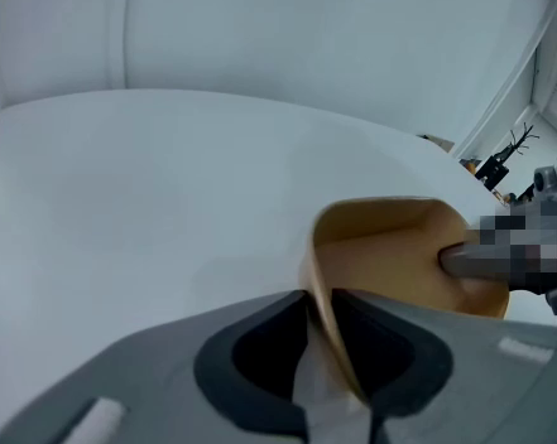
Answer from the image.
- the surface at (239, 70) depth from viewpoint (m): 0.297
- depth at the surface at (250, 120) (m): 0.250
- the surface at (245, 117) camera range (m): 0.251
